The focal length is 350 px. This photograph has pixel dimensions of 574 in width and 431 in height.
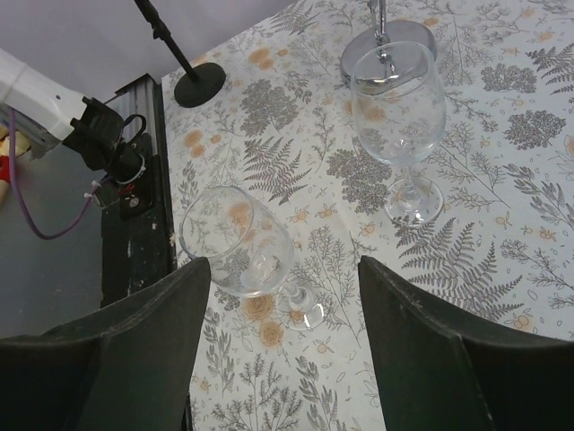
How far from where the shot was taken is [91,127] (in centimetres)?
53.9

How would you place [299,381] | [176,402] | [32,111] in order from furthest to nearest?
[32,111], [299,381], [176,402]

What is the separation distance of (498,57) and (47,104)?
2.090ft

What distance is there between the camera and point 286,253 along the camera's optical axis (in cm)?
29.8

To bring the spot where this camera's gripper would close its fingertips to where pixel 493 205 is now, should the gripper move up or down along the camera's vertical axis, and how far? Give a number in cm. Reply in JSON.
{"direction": "up", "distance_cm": 3.5}

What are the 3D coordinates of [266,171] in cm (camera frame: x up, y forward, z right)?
(7.4, 53.8, -3.1)

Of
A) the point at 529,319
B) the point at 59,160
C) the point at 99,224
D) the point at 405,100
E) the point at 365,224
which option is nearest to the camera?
the point at 405,100

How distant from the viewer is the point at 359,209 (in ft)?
1.466

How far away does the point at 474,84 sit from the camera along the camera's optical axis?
475 millimetres

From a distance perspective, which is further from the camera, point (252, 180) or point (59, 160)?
point (59, 160)

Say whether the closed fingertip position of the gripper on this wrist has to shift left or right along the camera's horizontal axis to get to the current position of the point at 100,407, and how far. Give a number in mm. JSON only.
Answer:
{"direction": "left", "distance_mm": 34}

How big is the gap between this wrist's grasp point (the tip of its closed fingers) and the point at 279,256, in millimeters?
137

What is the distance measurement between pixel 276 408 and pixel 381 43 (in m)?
0.509

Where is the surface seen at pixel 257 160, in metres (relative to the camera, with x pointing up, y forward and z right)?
(0.093, 0.557, -0.046)

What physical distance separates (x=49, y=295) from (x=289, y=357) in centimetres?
44.8

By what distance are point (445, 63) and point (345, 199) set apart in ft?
0.858

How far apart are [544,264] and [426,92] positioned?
0.214 meters

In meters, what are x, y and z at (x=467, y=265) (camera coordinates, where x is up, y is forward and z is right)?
(-0.048, 0.367, 0.189)

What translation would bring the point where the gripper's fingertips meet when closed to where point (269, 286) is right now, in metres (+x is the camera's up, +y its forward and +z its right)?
(-0.035, 0.137, -0.013)

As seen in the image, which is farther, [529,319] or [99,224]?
[99,224]

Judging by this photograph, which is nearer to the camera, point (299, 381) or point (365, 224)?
point (299, 381)

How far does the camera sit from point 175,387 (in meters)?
0.105

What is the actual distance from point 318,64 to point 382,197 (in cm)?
31.0

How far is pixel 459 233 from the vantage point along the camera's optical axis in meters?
0.386

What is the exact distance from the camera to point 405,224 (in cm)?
41.4

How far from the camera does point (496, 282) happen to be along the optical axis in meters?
0.349

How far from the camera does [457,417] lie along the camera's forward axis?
68 millimetres
